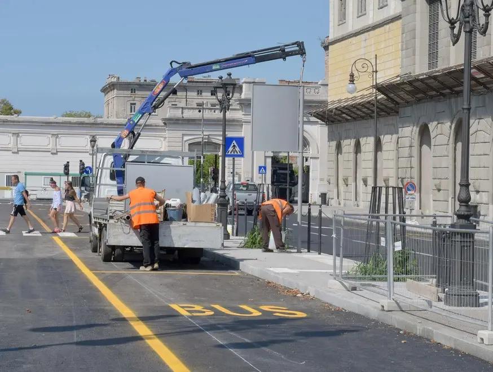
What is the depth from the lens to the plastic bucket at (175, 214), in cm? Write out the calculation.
Edge pixels: (166, 211), (183, 211)
Physical span across the view: about 37.0 cm
Apparent span = 183 - 166 = 17 px
Focal length: about 820 px
Distance from the camera = focal length * physical span / apparent span = 820 * 37.0 / 17 = 1784.7 cm
